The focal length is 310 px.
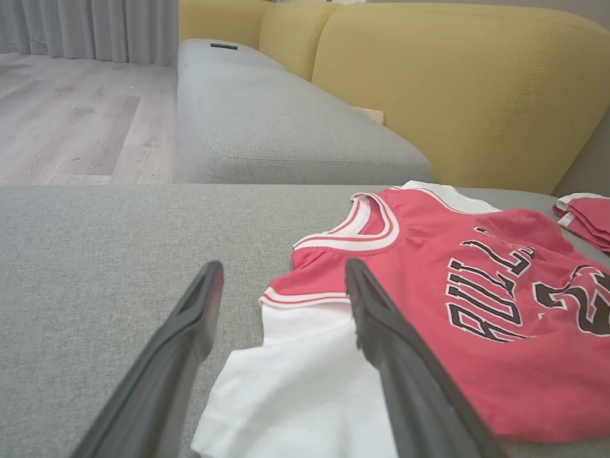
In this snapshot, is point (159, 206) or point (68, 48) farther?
point (68, 48)

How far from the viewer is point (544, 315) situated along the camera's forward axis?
23.5 cm

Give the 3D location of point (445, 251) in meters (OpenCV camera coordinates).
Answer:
(0.130, 0.021, 0.295)

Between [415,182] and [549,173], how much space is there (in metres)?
0.565

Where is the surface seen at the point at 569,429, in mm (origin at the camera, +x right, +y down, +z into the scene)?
(149, 113, 171)

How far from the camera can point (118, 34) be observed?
112.54 inches

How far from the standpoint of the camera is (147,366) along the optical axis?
63mm

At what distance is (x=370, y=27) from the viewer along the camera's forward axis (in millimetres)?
1110

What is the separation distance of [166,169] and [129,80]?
172.5 cm

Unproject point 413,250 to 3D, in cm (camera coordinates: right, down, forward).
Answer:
(10.1, 2.1, 29.9)

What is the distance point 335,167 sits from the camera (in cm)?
65.0

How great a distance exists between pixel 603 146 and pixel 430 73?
1.455ft

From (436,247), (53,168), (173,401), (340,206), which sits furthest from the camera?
(53,168)

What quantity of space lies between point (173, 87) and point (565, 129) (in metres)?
2.485

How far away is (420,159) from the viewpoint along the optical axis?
770 mm

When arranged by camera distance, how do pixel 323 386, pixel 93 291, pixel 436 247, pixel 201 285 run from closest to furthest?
1. pixel 201 285
2. pixel 323 386
3. pixel 93 291
4. pixel 436 247

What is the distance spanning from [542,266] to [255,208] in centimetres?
29.4

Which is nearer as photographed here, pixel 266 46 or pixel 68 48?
pixel 266 46

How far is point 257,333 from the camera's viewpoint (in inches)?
7.75

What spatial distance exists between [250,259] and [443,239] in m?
0.189

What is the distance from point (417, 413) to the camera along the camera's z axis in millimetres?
60

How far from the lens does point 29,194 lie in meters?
0.301

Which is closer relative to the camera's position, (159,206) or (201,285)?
(201,285)
